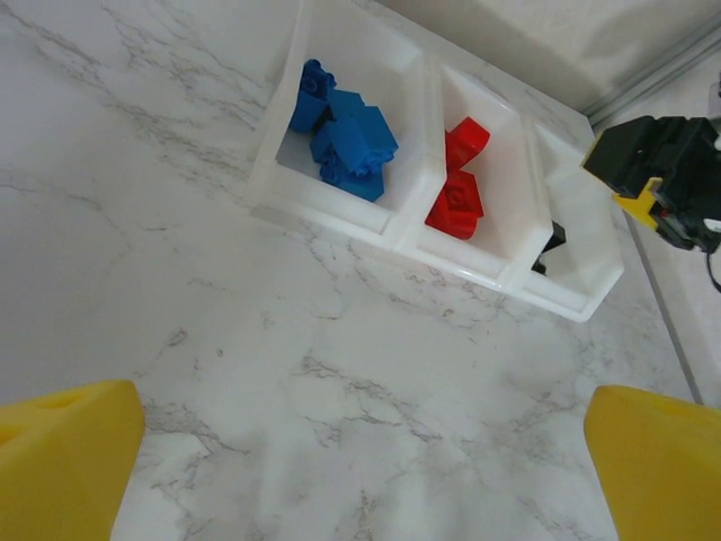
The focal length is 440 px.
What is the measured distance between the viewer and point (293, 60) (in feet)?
0.958

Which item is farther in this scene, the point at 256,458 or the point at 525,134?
the point at 525,134

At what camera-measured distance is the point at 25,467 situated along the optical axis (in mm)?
65

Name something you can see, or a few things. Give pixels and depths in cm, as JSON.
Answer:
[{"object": "bins", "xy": [327, 214], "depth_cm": 31.3}]

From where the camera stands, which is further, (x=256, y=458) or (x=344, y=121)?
(x=344, y=121)

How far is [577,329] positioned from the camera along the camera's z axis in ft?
1.600

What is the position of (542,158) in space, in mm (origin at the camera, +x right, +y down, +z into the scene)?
(200, -120, 479)

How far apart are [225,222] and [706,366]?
0.665 meters

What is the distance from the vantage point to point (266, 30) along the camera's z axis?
0.404 metres

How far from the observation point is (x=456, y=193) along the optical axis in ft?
1.254

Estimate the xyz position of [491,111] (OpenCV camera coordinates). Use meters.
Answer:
(0.130, -0.154, 0.430)

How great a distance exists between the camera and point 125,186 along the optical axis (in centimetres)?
27.7

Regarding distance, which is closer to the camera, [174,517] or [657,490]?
[657,490]

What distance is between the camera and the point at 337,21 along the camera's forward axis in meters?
0.356

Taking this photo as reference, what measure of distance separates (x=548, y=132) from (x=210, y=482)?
43.4cm

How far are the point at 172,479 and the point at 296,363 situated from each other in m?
0.097

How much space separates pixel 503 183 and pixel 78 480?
0.412m

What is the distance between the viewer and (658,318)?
60.7 cm
